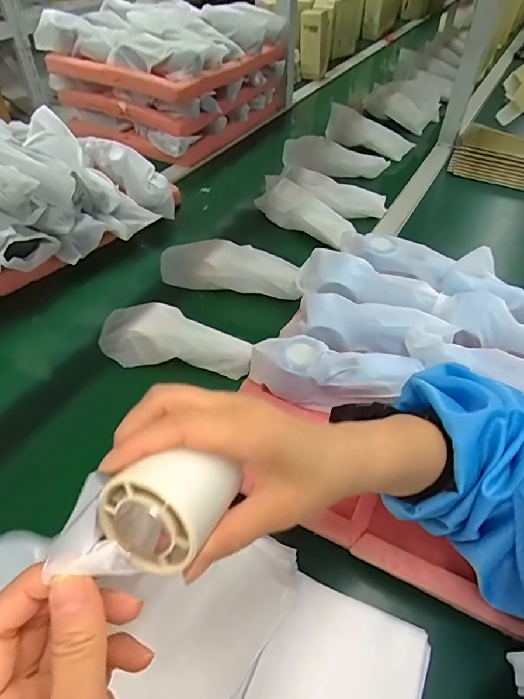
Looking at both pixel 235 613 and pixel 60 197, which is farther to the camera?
pixel 60 197

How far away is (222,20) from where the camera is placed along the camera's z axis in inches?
35.85

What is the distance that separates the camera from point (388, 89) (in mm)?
1104

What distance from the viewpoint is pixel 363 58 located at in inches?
58.72

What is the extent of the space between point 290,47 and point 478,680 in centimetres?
120.8

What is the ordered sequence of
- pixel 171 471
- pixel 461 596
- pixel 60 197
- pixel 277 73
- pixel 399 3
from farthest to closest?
pixel 399 3 → pixel 277 73 → pixel 60 197 → pixel 461 596 → pixel 171 471

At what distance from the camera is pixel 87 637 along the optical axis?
17.3 cm

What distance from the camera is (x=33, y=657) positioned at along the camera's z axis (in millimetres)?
186

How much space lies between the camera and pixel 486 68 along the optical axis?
1454 millimetres

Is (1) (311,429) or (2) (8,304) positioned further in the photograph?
(2) (8,304)

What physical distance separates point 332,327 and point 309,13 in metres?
1.113

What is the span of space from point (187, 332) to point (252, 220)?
65.2cm

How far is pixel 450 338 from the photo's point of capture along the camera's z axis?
486 millimetres

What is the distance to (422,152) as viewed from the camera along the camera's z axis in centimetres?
109.4

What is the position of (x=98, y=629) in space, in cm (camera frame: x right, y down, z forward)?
(-6.4, 10.9, 17.6)

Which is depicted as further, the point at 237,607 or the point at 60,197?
the point at 60,197

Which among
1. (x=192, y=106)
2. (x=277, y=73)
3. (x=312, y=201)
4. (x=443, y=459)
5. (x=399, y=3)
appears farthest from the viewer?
(x=399, y=3)

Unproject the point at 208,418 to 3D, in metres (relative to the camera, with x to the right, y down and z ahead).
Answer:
(-0.027, 0.034, 0.225)

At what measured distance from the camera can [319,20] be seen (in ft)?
3.797

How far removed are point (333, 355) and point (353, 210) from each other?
1.317 feet

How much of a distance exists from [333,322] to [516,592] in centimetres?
29.5

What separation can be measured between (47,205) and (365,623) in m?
0.640

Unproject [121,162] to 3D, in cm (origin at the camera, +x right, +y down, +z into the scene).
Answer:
(-24.0, -32.1, 76.3)
